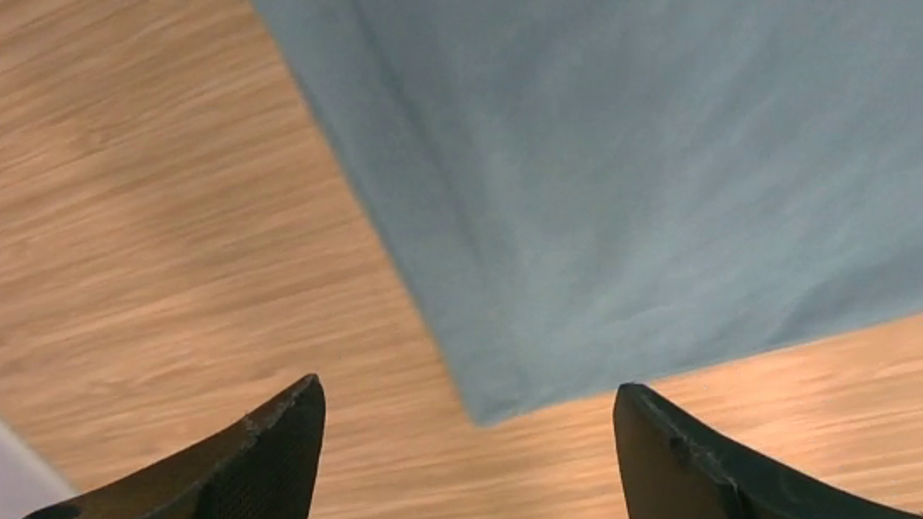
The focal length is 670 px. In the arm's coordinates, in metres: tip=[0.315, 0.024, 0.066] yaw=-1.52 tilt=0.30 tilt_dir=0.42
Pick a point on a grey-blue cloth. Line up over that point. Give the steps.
Grey-blue cloth: pixel (650, 140)
Going straight down, the gripper lands at: (496, 266)
Offset right in the picture ≈ 0.039 m
Offset up in the picture ≈ 0.040 m
Picture right, in the arm's axes = (cos(yaw), sin(yaw)) = (cos(-1.52), sin(-1.52)) = (0.051, -0.999)
Picture up, in the arm's axes = (-sin(yaw), cos(yaw)) = (0.999, 0.051)
Move = offset right × picture right + offset up × picture up = 0.039 × (0.051, -0.999) + 0.040 × (0.999, 0.051) = (0.042, -0.037) m
Goal = tip + move = (0.315, 0.024) + (0.042, -0.037) = (0.357, -0.013) m
Length of the move = √(0.042² + (-0.037)²) = 0.056 m
Lined up to begin with (within 0.02 m)? 0.056 ≥ 0.02, so no
